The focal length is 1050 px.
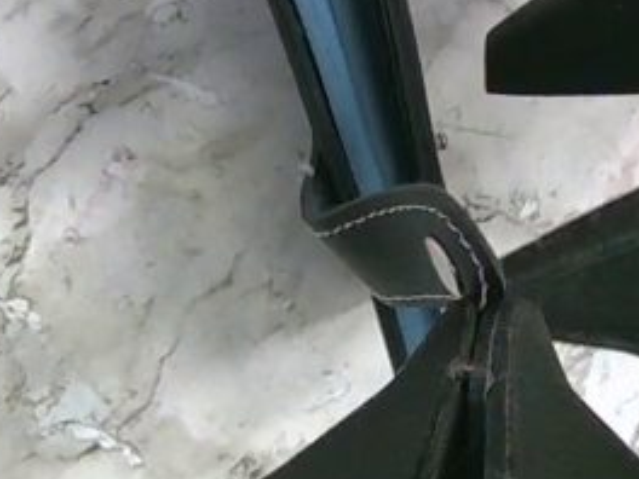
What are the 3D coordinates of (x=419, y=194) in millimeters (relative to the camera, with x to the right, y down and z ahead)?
(15, -7, 158)

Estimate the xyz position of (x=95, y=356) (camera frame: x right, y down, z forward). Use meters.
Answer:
(-0.045, 0.024, 0.233)

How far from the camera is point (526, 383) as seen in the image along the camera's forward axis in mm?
106

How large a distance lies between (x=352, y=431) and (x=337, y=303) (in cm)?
16.7

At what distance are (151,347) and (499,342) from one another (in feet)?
0.428

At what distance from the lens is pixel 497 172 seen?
0.284m

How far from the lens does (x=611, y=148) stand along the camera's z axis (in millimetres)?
308

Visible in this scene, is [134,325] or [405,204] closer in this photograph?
[405,204]

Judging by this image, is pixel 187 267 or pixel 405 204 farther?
pixel 187 267

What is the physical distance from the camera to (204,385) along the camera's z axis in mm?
248

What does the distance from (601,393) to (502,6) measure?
0.129 metres

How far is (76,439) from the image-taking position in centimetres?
23.4

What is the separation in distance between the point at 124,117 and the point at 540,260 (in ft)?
0.320

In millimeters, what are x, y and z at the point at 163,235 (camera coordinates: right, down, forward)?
(-32, -1, 235)

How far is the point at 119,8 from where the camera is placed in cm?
22.0

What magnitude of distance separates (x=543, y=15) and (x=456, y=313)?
0.306ft

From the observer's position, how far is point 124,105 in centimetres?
22.5

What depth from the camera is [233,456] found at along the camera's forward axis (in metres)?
0.256

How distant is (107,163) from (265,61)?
4.1 cm

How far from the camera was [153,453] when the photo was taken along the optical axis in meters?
0.245
